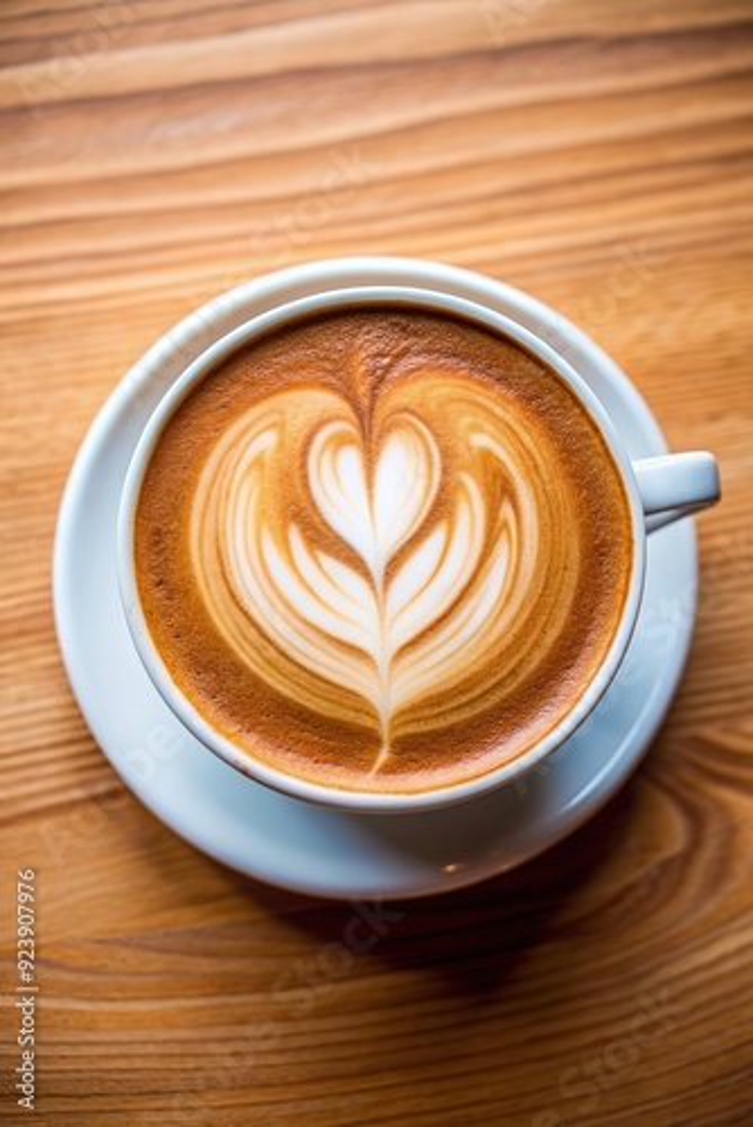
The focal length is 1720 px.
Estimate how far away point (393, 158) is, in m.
0.425
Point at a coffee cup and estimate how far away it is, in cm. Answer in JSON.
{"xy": [388, 546], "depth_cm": 35.5}
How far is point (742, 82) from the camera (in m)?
0.436
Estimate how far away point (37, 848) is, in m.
0.399
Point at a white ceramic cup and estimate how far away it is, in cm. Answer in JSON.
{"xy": [641, 485], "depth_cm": 36.0}
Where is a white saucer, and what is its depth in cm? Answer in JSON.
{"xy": [271, 814], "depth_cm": 37.7}
